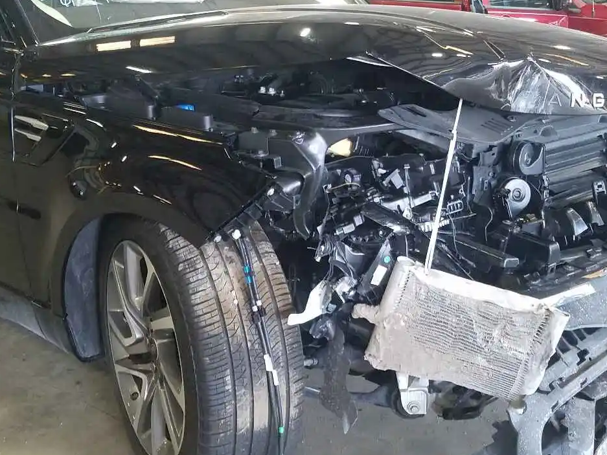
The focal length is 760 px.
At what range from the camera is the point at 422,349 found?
163 centimetres

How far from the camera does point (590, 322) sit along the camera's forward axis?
169 cm

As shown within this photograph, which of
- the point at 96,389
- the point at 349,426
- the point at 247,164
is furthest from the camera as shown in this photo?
the point at 96,389

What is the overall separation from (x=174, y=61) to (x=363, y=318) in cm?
76

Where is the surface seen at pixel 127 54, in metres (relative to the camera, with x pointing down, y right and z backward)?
(-0.44, -0.44, -1.86)

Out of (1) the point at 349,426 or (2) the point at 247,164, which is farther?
(1) the point at 349,426

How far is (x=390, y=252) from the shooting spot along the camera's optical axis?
1738 millimetres

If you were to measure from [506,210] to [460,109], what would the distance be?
13.8 inches

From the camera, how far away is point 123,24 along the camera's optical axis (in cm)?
215

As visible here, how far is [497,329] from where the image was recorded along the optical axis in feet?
5.17

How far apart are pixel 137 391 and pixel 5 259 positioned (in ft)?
2.02

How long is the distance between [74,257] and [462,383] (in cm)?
109

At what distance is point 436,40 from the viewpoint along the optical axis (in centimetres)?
171

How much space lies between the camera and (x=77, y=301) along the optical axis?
2142 millimetres

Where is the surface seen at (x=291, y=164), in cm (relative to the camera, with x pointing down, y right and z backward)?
(-13, -3, -160)

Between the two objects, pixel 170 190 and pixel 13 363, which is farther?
pixel 13 363

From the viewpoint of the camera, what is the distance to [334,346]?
6.06ft

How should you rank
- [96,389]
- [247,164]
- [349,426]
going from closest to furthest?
[247,164] < [349,426] < [96,389]

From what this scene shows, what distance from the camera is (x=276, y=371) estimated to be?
180 cm

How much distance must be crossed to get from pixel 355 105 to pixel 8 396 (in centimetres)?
163

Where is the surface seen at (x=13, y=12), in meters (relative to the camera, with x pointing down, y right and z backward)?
(-0.61, -0.82, -2.06)

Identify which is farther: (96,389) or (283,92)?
(96,389)

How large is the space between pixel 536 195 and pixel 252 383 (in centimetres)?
88
